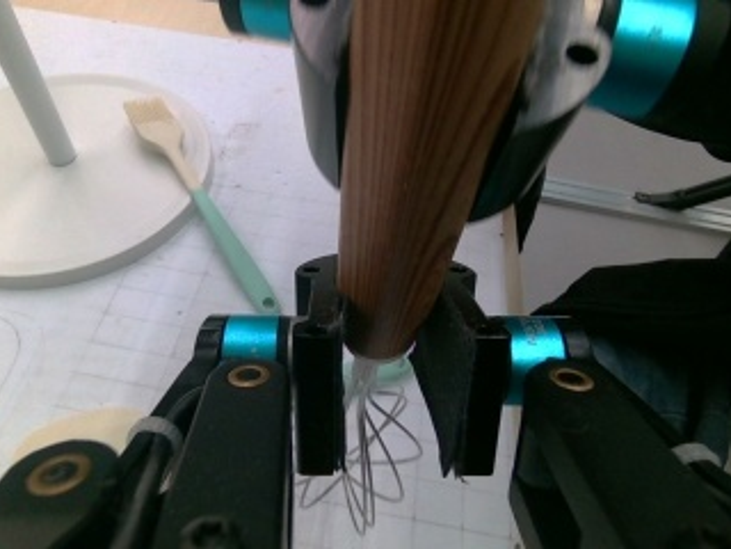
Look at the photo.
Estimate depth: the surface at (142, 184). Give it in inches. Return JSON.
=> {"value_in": 13.0}
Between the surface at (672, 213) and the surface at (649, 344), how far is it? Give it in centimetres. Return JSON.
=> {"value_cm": 108.0}
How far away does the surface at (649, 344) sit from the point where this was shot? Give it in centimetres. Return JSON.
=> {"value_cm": 38.7}
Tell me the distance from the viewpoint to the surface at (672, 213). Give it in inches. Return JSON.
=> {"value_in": 50.8}
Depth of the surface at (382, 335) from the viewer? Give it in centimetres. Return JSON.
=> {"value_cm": 9.0}
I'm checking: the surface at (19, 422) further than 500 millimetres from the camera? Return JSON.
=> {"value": false}
